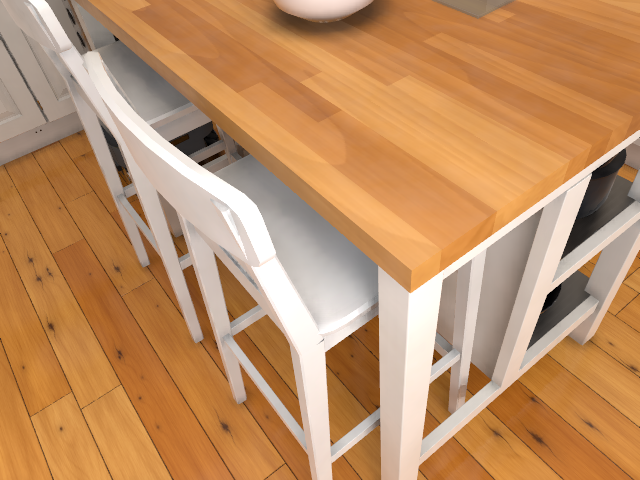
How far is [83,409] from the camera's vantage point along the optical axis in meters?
1.504

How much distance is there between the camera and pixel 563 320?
132.5 cm

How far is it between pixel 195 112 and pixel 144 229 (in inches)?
18.15

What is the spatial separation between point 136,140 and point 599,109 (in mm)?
594

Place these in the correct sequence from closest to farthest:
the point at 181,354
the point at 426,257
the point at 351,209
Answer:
1. the point at 426,257
2. the point at 351,209
3. the point at 181,354

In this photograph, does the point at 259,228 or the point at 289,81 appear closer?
the point at 259,228

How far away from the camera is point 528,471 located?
4.217ft

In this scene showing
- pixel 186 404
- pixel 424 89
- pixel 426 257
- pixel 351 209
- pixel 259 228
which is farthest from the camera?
pixel 186 404

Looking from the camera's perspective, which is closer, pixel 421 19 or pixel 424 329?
pixel 424 329

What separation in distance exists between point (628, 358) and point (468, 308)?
0.745m

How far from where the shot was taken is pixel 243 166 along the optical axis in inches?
38.75

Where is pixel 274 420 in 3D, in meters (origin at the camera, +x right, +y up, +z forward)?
(-0.123, -0.488, 1.431)

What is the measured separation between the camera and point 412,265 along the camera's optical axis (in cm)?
55.8

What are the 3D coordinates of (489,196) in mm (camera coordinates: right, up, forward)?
(198, 51, 618)

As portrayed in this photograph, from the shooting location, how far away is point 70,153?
2.357 metres

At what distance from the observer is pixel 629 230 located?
1175 mm

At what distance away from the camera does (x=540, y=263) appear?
0.898 meters

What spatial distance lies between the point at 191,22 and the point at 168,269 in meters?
0.639

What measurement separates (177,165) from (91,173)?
191.7 cm

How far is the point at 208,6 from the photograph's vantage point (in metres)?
1.049

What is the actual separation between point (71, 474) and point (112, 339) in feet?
1.339

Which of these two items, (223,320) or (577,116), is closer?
(577,116)

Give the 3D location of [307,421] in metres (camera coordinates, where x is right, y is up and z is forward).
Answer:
(-0.021, -0.302, 0.880)
